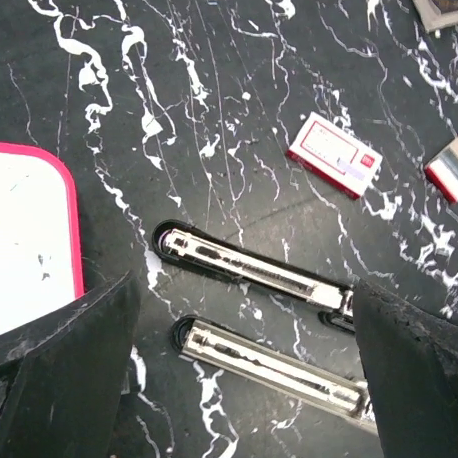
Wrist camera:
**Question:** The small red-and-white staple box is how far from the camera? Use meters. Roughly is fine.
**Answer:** 0.34 metres.

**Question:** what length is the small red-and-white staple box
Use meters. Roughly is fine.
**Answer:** 0.07 metres.

